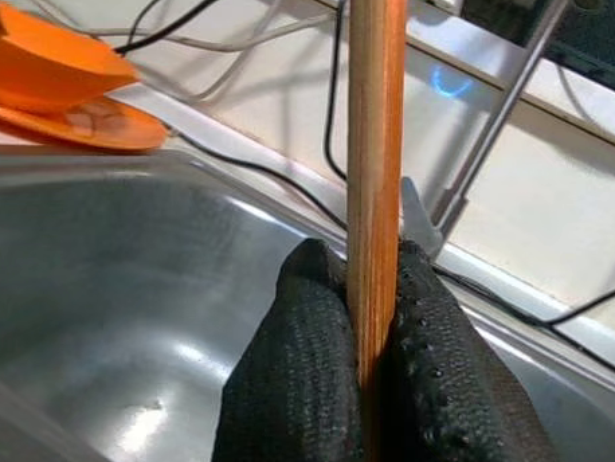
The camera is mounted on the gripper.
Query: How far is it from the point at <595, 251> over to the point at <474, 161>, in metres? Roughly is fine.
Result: approx 0.17 metres
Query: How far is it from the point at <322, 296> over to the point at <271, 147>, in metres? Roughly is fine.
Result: approx 0.55 metres
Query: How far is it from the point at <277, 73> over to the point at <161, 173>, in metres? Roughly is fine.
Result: approx 0.20 metres
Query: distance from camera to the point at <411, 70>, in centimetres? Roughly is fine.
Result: Around 55 centimetres.
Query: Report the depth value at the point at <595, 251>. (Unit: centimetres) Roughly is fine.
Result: Depth: 54 centimetres.
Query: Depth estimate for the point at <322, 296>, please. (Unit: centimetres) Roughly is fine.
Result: Looks like 7 centimetres.
